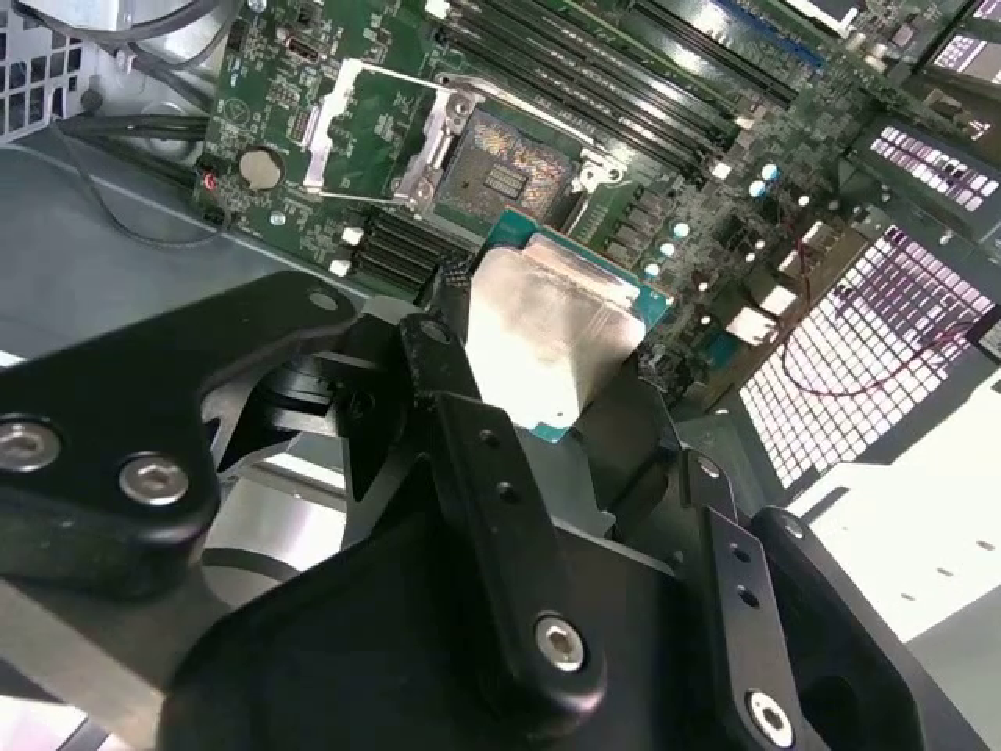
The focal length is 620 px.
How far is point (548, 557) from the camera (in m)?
0.07
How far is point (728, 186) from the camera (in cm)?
31.4
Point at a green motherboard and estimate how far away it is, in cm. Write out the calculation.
Location: (676, 133)
Opposite edges: (197, 194), (835, 194)
Size in the image = 835 - 197 = 638 px
Actual size ~ 32.8 cm
Distance from the camera = focal length * actual size / size in the image = 620 * 32.8 / 638 = 31.9 cm
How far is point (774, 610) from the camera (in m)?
0.08
